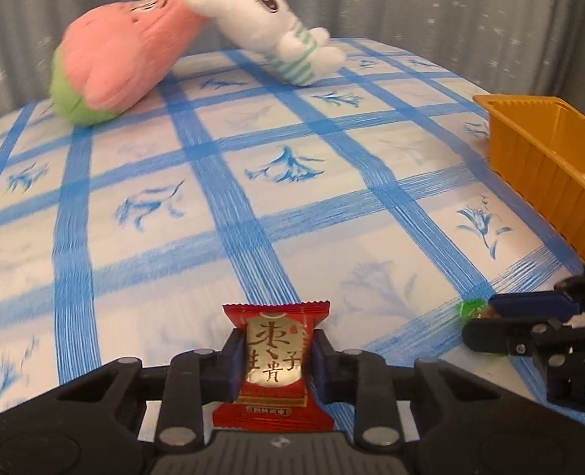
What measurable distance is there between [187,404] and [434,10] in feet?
2.98

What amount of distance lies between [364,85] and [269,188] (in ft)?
0.84

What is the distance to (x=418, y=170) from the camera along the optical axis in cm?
28.5

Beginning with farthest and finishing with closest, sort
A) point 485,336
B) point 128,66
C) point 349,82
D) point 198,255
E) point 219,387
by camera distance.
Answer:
point 349,82, point 128,66, point 198,255, point 485,336, point 219,387

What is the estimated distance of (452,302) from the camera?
19.4 centimetres

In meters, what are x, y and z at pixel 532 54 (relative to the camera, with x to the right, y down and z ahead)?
(0.782, -0.602, 0.810)

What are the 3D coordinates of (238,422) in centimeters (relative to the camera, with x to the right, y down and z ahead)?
(-2.2, 7.5, 12.6)

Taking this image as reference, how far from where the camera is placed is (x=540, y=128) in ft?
1.05

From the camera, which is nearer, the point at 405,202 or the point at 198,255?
the point at 198,255

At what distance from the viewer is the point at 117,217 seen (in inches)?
9.03

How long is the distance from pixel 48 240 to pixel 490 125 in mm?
382

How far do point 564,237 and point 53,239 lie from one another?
16.38 inches

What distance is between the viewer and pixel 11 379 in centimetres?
13.8

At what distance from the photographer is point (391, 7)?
2.127 ft

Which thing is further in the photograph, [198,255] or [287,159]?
[287,159]

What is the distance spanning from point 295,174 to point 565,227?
239mm

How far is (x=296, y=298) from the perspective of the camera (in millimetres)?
192

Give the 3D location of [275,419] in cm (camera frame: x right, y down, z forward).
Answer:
(-0.6, 7.2, 12.4)

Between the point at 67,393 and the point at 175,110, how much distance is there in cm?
34.7

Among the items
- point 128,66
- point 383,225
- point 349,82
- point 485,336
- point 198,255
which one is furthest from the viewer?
point 349,82

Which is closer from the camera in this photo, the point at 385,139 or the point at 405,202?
the point at 405,202

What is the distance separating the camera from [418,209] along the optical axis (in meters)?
0.25

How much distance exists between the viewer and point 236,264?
0.21 metres
